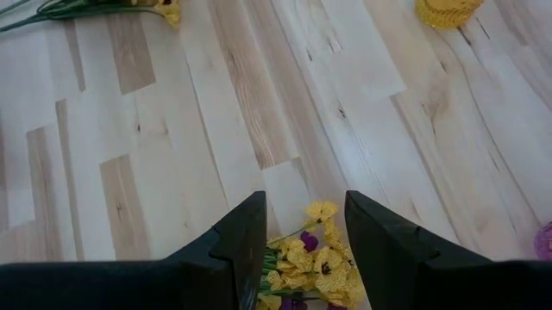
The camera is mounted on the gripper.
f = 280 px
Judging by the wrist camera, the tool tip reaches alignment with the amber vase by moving up.
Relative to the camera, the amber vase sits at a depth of 28.6 centimeters.
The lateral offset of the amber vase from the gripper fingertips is 15.7 centimeters right.
